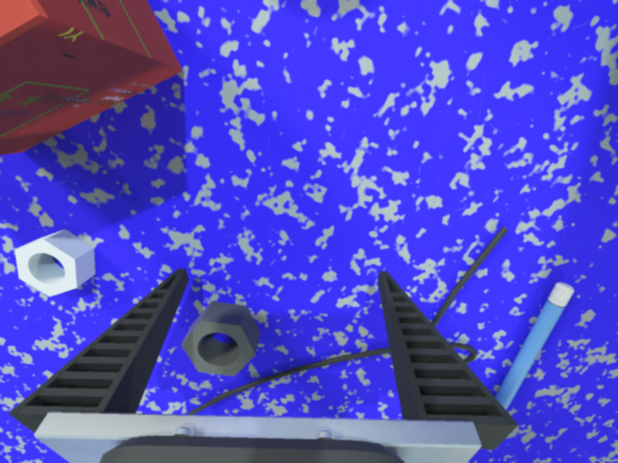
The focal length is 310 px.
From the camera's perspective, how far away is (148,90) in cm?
12.6

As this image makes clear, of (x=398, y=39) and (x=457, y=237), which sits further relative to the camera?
(x=457, y=237)

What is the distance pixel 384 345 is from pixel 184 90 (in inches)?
6.37

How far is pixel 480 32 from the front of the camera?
12.0 centimetres

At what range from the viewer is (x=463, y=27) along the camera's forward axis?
0.119 metres

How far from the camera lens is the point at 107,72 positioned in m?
0.094

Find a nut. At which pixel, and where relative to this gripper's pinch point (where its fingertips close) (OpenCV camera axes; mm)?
(215,350), offset (-38, 45, 30)

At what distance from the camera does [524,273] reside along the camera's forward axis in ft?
0.514

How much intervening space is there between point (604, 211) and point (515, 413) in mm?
133

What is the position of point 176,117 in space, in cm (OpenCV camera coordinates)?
(-5.6, -4.8, 13.0)

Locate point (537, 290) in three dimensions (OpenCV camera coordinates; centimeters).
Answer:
(12.0, 3.1, 16.0)

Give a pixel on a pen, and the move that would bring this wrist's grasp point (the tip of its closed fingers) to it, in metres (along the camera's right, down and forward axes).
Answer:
(534,342), offset (0.133, 0.041, 0.030)

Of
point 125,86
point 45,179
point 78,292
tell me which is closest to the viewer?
point 125,86

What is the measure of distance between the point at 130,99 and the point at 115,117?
10mm

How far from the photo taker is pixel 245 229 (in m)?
0.148

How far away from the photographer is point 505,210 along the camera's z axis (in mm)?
145

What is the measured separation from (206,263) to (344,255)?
0.070 meters

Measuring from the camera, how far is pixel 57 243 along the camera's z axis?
5.42 inches

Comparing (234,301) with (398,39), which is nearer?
(398,39)
